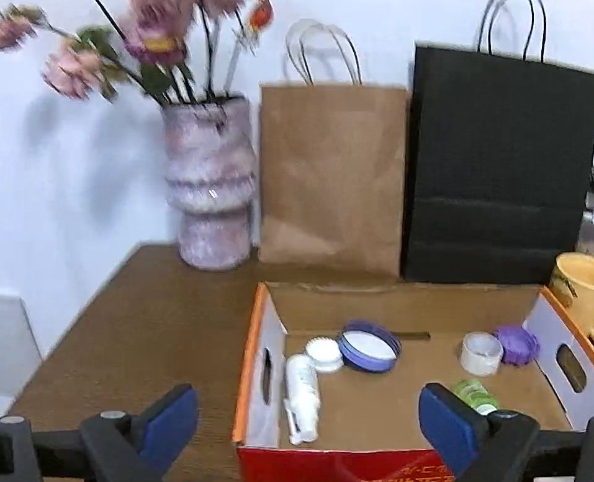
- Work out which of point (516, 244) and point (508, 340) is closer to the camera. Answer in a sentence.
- Point (508, 340) is closest.
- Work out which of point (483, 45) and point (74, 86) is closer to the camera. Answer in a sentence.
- Point (74, 86) is closest.
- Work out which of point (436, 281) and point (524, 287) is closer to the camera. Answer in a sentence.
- Point (524, 287) is closest.
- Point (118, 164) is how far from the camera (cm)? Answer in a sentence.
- It's 74.5 centimeters away.
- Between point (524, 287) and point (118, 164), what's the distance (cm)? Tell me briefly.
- About 64.8 centimeters.
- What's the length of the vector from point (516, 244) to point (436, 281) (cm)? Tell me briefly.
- approx 12.8 centimeters
